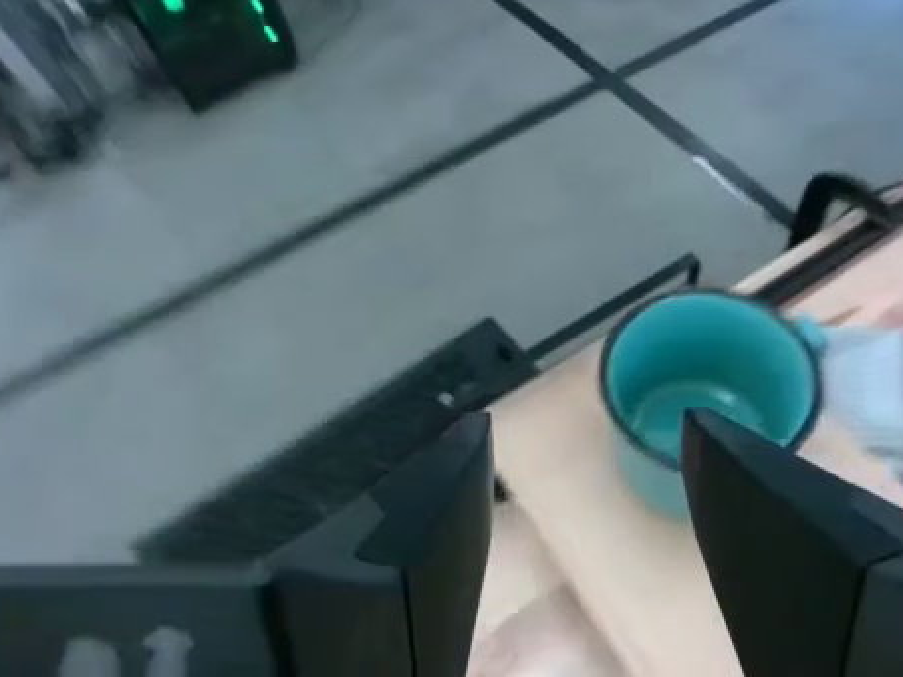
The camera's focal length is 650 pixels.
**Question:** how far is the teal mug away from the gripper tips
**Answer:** 33.3 cm in a straight line.

